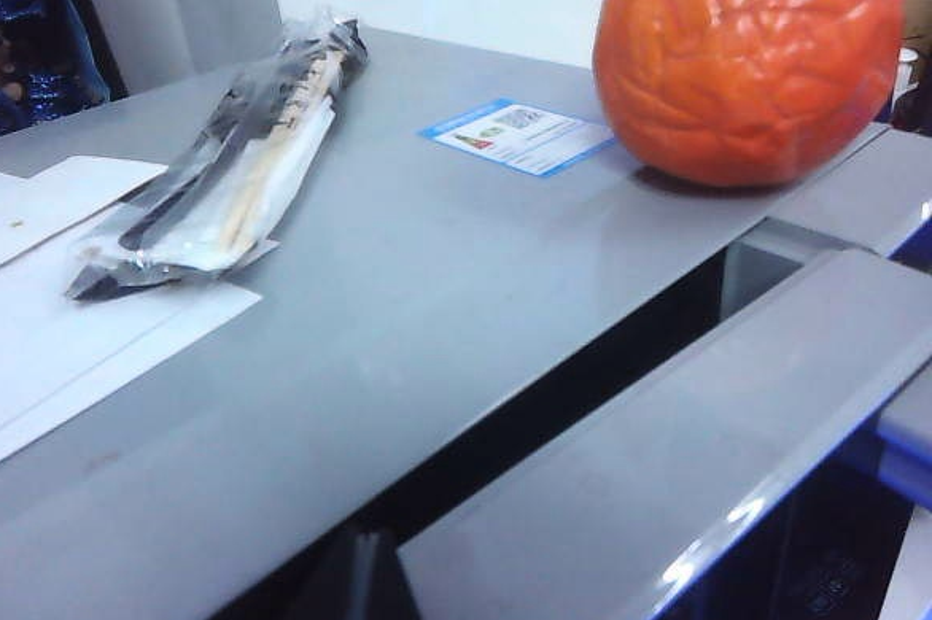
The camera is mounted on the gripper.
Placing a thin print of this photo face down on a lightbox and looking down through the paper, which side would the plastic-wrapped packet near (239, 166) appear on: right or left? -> Right
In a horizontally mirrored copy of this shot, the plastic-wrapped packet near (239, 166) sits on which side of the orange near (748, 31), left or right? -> Right
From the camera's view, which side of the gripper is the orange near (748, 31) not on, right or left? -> Left
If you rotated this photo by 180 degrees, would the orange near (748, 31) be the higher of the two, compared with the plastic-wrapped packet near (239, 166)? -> No
